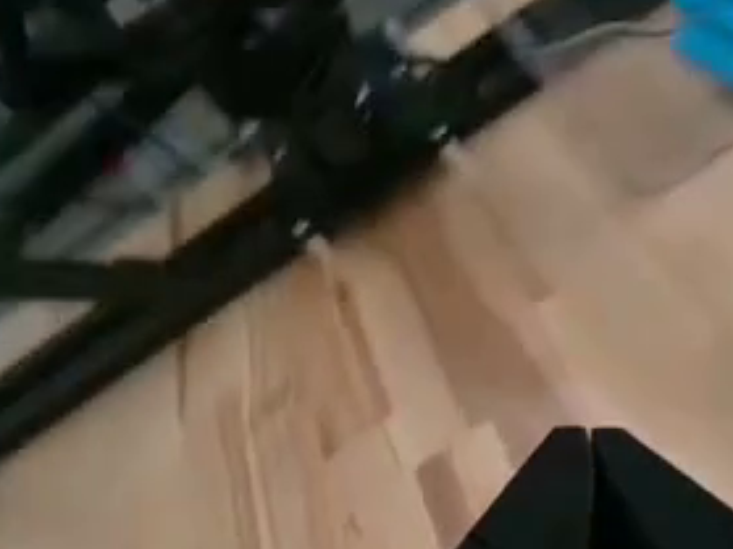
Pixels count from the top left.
(1) Where along the depth axis is the point at x=358, y=437, counting from the camera? In m, please. Round it. Return JSON.
Solution: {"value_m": 0.44}
(2) Where along the depth axis is the point at x=332, y=195, counting from the camera? In m, please. Round it. Return JSON.
Solution: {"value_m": 0.57}
(3) Where along the depth axis is the point at x=689, y=518, counting from the camera? In m, please. Round it. Return JSON.
Solution: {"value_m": 0.07}
(4) Where along the depth axis is the point at x=300, y=316, counting from the camera? In m, please. Round it. Return JSON.
Solution: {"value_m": 0.54}
(5) Where along the depth axis is the point at x=98, y=382, counting from the camera? In m, please. Round it. Return JSON.
Solution: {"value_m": 0.62}
